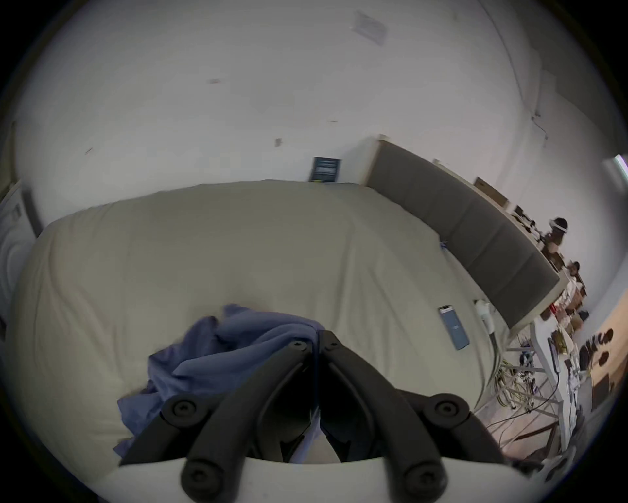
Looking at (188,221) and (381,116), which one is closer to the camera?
(188,221)

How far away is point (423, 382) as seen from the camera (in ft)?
0.979

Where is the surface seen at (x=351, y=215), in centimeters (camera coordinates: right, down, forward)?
(15.1, -14.7, 73.3)

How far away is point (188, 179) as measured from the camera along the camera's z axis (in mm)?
712

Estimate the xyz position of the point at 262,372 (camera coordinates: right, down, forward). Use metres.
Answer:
(-0.022, 0.051, 0.066)

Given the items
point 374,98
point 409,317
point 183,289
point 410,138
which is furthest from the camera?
point 410,138

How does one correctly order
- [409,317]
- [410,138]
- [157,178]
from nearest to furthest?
[409,317] < [157,178] < [410,138]

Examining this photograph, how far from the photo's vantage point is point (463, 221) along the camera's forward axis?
55.9cm

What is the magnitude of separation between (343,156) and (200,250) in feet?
3.268

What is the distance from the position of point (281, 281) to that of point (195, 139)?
74.5 cm

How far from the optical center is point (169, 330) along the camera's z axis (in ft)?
0.872

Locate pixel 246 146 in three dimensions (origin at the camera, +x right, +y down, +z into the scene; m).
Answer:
(-0.325, -0.509, 0.761)

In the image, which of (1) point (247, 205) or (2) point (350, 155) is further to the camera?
(2) point (350, 155)

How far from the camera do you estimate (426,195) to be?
2.239 feet

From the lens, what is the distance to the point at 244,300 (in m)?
0.365

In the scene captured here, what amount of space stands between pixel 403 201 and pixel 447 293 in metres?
0.469

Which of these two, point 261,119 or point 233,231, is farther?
point 261,119

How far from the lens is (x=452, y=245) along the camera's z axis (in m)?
0.614

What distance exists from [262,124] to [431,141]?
1.457m

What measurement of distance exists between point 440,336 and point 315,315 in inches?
13.74

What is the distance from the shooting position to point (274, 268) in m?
0.452

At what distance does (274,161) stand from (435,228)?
0.842m

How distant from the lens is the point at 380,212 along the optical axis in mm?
792
